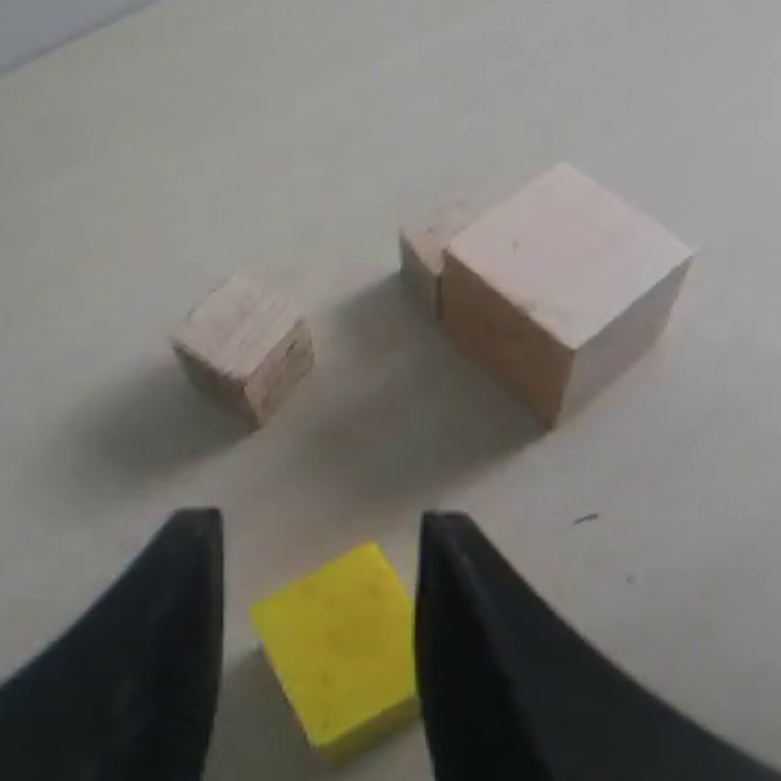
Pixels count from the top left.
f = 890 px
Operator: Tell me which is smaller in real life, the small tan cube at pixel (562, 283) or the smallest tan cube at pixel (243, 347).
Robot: the smallest tan cube
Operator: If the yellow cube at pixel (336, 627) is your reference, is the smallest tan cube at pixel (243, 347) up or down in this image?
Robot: up
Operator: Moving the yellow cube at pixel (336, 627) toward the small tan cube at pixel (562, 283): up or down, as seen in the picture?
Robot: up
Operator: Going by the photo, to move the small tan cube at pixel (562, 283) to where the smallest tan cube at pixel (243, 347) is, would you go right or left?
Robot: left
